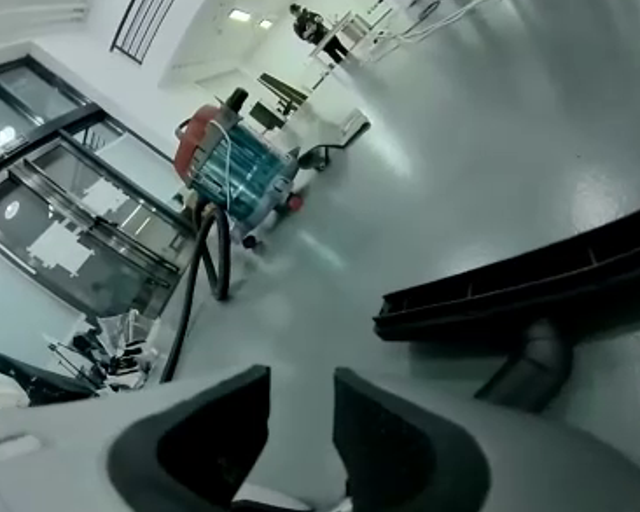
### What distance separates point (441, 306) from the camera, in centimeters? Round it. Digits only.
18

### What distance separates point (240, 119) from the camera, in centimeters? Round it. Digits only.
79

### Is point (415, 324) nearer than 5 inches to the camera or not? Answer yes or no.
no

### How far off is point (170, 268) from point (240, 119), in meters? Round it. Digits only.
2.66

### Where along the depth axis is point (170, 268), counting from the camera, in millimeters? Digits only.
2877

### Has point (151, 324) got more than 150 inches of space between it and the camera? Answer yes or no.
no

